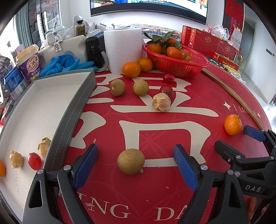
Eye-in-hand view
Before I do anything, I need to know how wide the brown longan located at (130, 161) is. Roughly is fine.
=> About 1 inch, judging by the image.
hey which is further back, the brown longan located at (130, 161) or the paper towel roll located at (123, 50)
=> The paper towel roll, it's more distant.
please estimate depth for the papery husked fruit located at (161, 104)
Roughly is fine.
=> Estimated at 5 inches.
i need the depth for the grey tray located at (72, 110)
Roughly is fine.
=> 5 inches or so.
